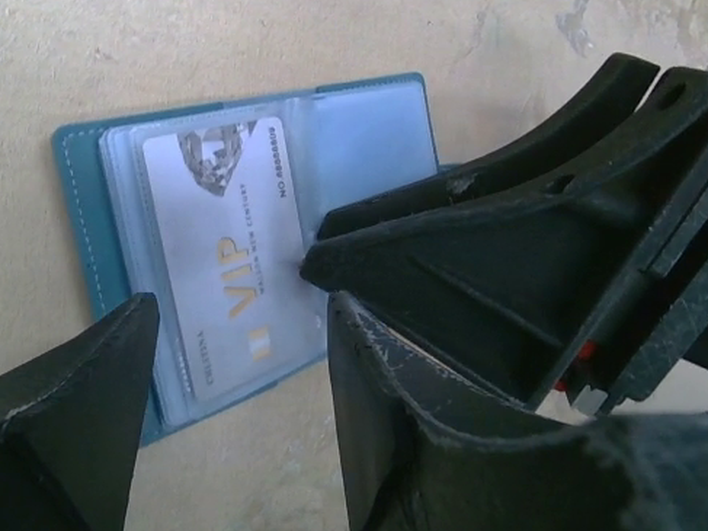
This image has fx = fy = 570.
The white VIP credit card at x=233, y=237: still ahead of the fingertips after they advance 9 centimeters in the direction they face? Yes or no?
no

